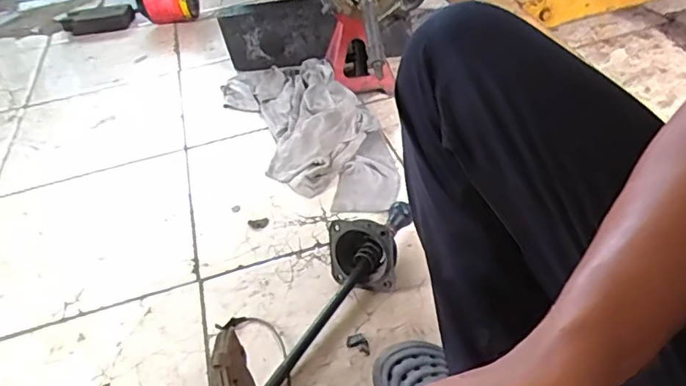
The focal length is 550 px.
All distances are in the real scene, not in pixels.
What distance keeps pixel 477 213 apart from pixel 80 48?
1440 millimetres

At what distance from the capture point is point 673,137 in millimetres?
345

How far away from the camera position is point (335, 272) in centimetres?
82.4

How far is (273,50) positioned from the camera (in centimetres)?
132.6

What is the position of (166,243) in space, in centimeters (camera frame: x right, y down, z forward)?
(-29.7, 8.4, 92.9)

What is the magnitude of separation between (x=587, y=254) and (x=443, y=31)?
0.228m

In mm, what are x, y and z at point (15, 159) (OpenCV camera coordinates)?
(-691, -70, 1172)

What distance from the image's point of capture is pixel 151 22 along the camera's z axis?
1.646m

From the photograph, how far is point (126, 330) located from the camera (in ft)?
2.620

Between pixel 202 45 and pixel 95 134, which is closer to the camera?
pixel 95 134

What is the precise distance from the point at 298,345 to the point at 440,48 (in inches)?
17.57

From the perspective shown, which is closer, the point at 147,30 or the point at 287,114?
the point at 287,114

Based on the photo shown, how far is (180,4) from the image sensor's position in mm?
1605

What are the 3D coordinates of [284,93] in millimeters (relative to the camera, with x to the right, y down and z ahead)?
(-126, -215, 1183)

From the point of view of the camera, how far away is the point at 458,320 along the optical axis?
502 millimetres

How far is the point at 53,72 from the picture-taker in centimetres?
144.4

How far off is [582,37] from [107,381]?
1171 mm

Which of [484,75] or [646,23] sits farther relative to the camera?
[646,23]

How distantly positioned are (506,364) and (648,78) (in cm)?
100.1

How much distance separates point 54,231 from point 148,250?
20.2 centimetres

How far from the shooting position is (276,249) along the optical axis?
2.955 feet

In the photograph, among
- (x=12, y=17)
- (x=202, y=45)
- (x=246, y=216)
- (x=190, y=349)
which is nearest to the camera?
(x=190, y=349)

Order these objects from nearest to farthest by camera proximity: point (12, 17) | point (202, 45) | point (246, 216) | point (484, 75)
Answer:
point (484, 75)
point (246, 216)
point (202, 45)
point (12, 17)
